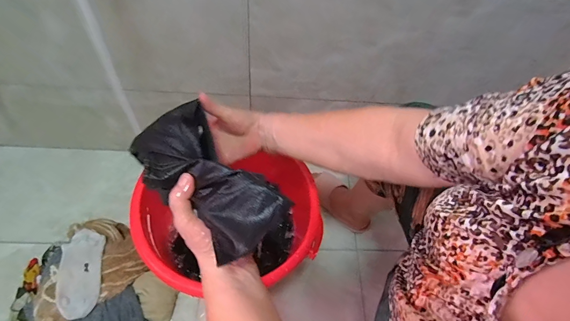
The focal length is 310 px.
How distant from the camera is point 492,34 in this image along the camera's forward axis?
674 millimetres

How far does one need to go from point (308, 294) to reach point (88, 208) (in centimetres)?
67.0

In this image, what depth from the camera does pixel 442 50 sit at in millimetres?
705

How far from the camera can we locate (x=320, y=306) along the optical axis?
32.00 inches

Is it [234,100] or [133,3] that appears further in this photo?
[234,100]

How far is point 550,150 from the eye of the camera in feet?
0.718

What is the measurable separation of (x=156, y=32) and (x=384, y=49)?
0.497 metres

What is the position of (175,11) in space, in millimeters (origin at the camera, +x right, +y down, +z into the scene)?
(-222, -302, 637)

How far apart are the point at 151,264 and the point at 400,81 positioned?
0.666m

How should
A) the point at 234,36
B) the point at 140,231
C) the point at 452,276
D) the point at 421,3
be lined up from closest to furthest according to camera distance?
the point at 452,276
the point at 140,231
the point at 421,3
the point at 234,36

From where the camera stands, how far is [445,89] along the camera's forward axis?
0.773 meters

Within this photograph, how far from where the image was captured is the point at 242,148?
0.522 metres

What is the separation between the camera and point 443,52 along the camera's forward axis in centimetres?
71.1

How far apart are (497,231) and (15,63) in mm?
974

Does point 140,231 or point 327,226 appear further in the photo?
point 327,226

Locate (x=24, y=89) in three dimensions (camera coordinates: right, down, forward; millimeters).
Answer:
(-670, -182, 807)

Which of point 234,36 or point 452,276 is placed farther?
point 234,36

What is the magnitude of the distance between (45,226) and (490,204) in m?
1.047

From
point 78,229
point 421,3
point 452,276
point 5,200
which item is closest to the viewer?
point 452,276

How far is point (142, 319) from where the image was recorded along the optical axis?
723 millimetres

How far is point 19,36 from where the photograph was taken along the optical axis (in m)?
0.675

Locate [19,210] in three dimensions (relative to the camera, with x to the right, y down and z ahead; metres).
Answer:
(-0.753, 0.142, 0.888)

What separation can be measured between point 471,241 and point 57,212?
3.373ft
